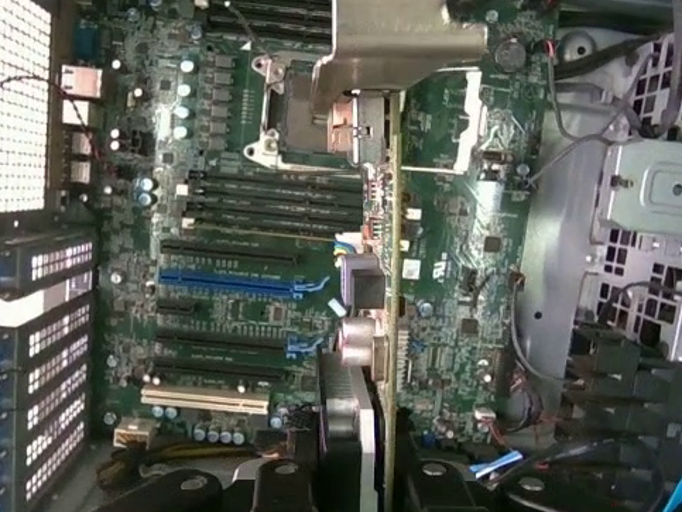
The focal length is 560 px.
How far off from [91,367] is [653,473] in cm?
35.3

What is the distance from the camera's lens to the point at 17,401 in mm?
265

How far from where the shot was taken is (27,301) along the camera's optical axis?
10.60 inches

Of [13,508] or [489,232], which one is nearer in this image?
[13,508]

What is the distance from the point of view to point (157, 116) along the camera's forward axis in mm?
355

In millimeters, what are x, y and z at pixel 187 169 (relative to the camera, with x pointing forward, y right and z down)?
(360, -101, -56)

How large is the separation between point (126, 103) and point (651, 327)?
0.355m

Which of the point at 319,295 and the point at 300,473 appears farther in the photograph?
the point at 319,295

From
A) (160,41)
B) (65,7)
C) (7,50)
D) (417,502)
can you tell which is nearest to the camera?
(417,502)

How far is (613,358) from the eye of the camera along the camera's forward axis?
31.8 centimetres

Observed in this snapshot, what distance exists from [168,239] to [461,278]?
198 mm

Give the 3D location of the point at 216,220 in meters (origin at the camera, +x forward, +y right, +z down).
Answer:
(0.364, -0.082, -0.023)

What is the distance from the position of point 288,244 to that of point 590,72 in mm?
239

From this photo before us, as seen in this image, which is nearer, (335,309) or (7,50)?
(7,50)

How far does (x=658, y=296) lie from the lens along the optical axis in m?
0.338

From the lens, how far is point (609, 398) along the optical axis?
31.9 centimetres

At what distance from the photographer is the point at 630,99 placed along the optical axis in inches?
15.20

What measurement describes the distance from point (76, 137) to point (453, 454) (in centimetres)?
32.3

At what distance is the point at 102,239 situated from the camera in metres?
0.362

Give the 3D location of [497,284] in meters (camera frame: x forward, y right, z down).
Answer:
(0.385, 0.107, 0.019)

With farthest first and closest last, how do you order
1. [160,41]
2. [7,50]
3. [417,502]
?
[160,41]
[7,50]
[417,502]

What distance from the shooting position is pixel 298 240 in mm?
369

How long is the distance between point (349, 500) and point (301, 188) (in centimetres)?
26.7
